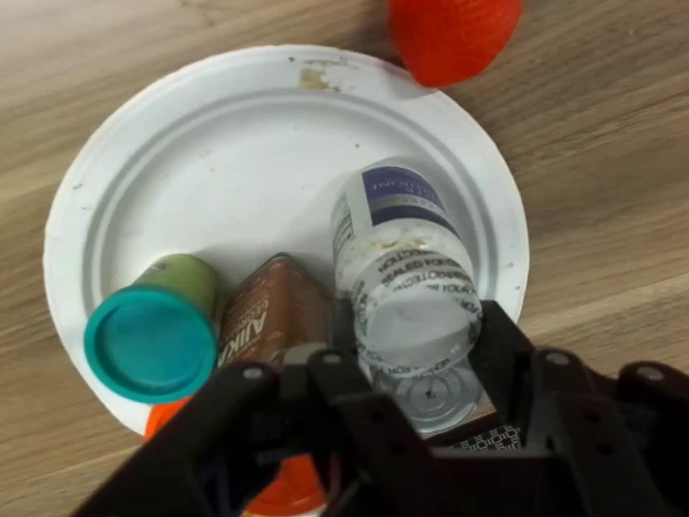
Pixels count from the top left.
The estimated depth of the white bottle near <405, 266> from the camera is 16.3 cm.
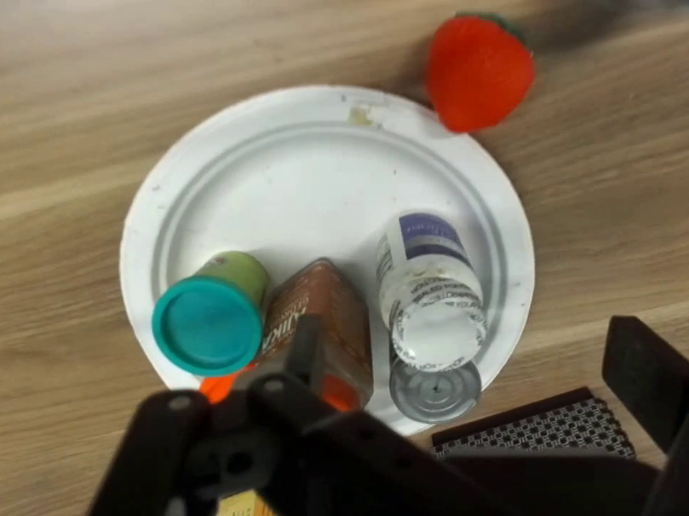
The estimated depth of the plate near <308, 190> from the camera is 27.5 cm.
